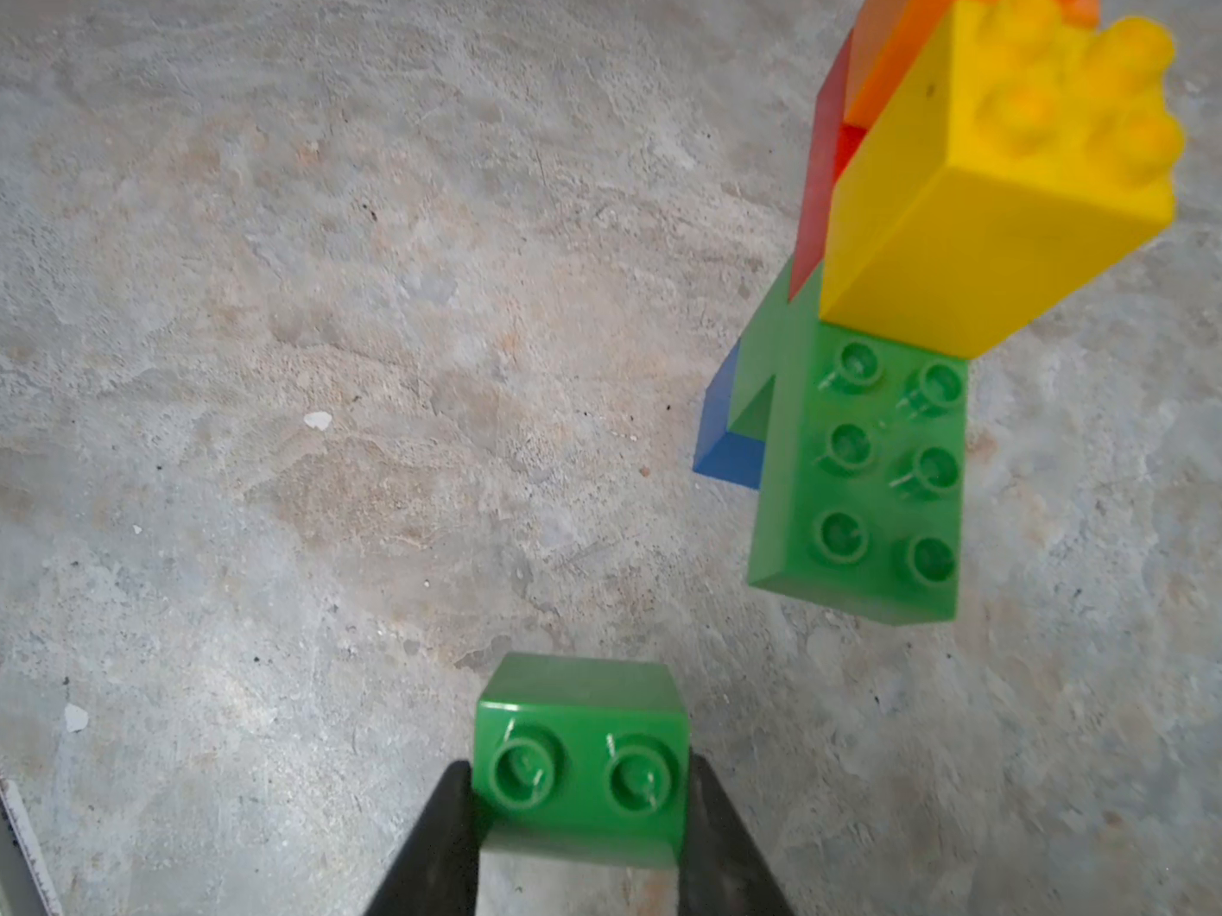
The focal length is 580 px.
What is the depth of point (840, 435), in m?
0.110
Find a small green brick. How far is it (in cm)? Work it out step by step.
Location: (583, 726)
Opposite edges: (473, 751), (686, 768)
Size in the image = √((686 - 473)² + (768 - 751)²) = 214 px
Actual size ≈ 3.2 cm
Distance = focal length · actual size / size in the image = 580 · 3.2 / 214 = 8.7 cm
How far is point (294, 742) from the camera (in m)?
0.180
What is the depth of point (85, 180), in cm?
24.0
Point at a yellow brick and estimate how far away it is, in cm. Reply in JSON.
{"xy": [1003, 186], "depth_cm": 8.2}
